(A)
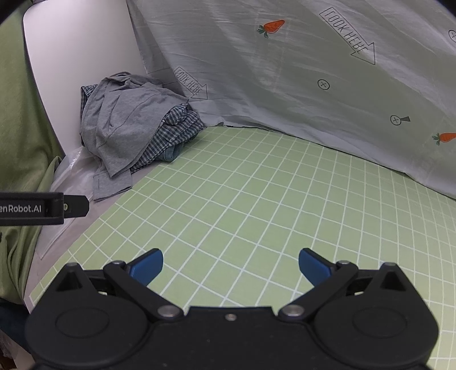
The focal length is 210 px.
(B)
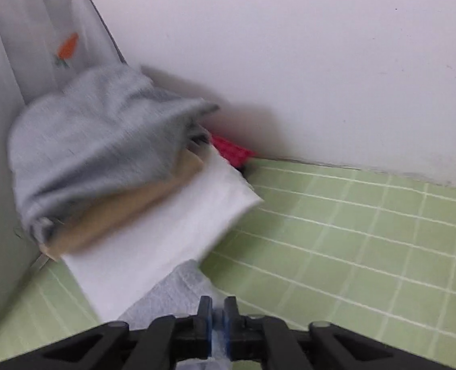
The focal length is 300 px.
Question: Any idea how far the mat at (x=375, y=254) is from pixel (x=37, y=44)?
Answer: 20.8 in

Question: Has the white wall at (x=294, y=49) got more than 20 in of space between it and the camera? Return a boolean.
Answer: false

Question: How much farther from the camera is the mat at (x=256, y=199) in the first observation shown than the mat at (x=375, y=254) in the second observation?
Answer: 4.7 in

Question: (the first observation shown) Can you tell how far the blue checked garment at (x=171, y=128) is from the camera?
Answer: 18.0 in

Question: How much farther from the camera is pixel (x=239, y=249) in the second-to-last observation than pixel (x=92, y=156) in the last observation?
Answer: 2.0 in

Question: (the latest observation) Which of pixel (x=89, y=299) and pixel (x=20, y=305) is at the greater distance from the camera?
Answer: pixel (x=20, y=305)

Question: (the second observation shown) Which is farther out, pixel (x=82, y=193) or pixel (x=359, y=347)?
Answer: pixel (x=82, y=193)

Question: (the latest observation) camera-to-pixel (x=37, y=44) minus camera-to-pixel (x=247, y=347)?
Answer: 10.9 in

